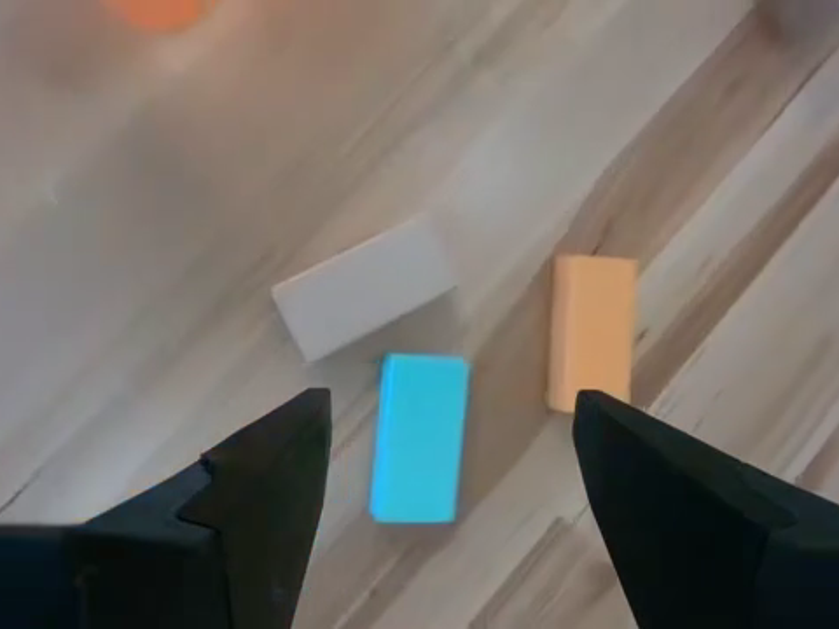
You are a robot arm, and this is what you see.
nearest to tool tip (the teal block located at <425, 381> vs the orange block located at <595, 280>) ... The teal block.
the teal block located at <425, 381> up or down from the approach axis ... Down.
